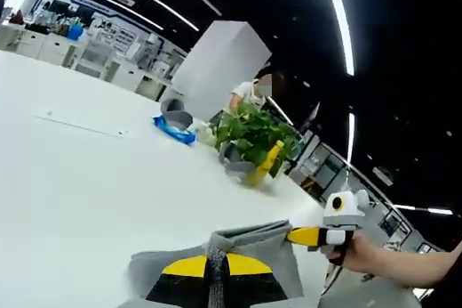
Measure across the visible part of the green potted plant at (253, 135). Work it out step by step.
True size ≈ 34.3 cm
Edge pixels: (221, 120), (291, 154)
Size in the image = sqrt((291 - 221)^2 + (154 - 120)^2) = 78 px
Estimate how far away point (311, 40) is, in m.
2.394
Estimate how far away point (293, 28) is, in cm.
239.7
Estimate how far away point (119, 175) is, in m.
0.298
